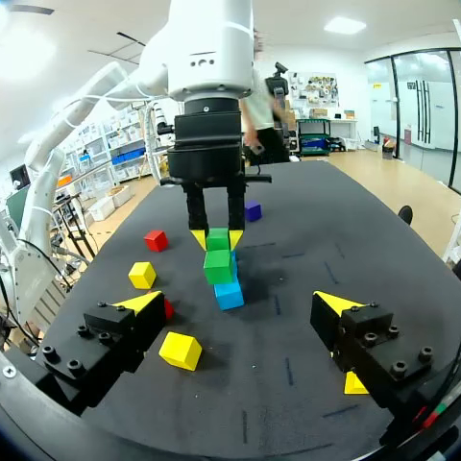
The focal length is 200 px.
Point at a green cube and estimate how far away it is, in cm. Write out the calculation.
Position in the image: (218, 261)
Opposite edges: (218, 250), (218, 283)
Apparent size = 283 - 250 = 33 px
Real size ≈ 4.0 cm
Distance = focal length · real size / apparent size = 200 · 4.0 / 33 = 24.2 cm
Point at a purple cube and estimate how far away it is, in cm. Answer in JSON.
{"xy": [253, 206], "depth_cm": 40.1}
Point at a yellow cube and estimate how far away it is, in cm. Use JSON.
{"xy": [180, 351], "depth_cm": 16.0}
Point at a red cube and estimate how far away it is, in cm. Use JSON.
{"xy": [157, 242], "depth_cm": 35.0}
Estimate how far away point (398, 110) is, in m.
2.984
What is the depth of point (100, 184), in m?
3.365
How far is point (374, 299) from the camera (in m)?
0.207
